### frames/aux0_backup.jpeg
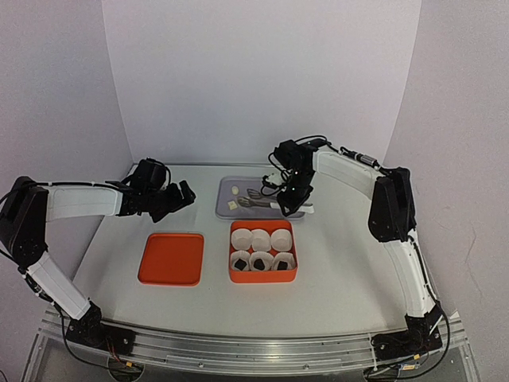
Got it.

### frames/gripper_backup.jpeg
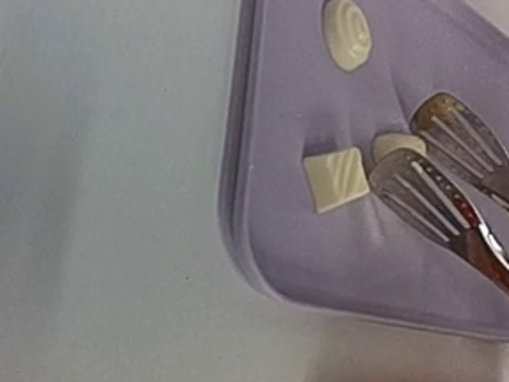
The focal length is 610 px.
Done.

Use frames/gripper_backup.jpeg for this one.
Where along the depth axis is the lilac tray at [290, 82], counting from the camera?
288mm
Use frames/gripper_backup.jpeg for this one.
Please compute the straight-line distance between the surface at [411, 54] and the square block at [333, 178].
124mm
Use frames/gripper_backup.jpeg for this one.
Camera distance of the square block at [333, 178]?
280mm
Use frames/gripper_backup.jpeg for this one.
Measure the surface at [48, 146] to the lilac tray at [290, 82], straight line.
126mm
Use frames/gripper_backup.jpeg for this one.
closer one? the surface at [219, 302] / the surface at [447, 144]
the surface at [219, 302]
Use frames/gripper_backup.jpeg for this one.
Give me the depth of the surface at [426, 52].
368mm
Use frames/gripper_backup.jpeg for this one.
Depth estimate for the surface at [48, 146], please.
211mm
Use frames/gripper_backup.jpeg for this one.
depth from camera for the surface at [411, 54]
357mm
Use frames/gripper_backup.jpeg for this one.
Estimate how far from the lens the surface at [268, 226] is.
265mm
